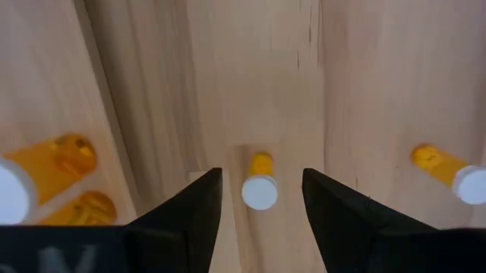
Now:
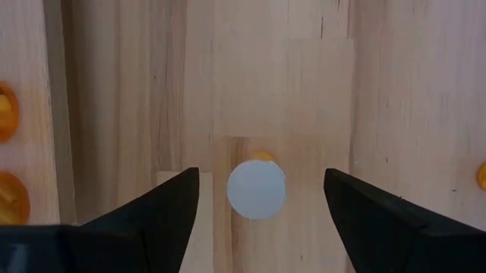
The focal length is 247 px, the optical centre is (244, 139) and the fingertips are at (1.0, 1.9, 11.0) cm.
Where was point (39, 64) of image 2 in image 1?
[101, 116]
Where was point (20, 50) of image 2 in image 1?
[86, 112]
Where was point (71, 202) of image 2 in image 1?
[139, 199]
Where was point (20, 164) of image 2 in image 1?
[103, 184]
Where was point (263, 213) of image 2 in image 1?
[266, 205]
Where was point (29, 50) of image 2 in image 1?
[92, 111]
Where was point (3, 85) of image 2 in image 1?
[81, 138]
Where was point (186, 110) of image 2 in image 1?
[203, 128]
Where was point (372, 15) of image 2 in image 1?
[336, 47]
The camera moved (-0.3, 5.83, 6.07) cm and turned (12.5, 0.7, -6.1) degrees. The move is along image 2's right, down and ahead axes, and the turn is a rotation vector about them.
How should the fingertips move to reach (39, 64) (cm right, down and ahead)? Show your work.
Match in image 1: (101, 116)
Lens distortion: small
Without the rotation = (101, 116) rotated by (-12.5, -0.7, 6.1) degrees = (98, 155)
Parallax in y = 155 − 64 = 91 px
Pixels from centre = 155 − 139 = 16 px
Depth = (focal length × move down − pixels from centre × move ahead) ÷ parallax = (247 × 5.83 − 16 × 6.07) ÷ 91 = (1440.01 − 97.12) ÷ 91 = 1342.89 ÷ 91 = 14.8 cm
Right of the camera ≈ -12.5 cm
Down from the camera ≈ -4.5 cm
From the fingertips = (right, down, depth) − fingertips = (-12.5, -4.5, 14.8) − (1.0, 1.9, 11.0) = (-13.5, -6.4, 3.8) cm
Is that point where the fingertips would close? no
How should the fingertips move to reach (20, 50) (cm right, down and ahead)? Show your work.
Match in image 1: (86, 112)
Lens distortion: small
Without the rotation = (86, 112) rotated by (-12.5, -0.7, 6.1) degrees = (84, 149)
Parallax in y = 149 − 50 = 99 px
Pixels from centre = 149 − 139 = 10 px
Depth = (focal length × move down − pixels from centre × move ahead) ÷ parallax = (247 × 5.83 − 10 × 6.07) ÷ 99 = (1440.01 − 60.7) ÷ 99 = 1379.31 ÷ 99 = 13.9 cm
Right of the camera ≈ -12.8 cm
Down from the camera ≈ -5.1 cm
From the fingertips = (right, down, depth) − fingertips = (-12.8, -5.1, 13.9) − (1.0, 1.9, 11.0) = (-13.8, -7.0, 2.9) cm
Is that point where the fingertips would close? no
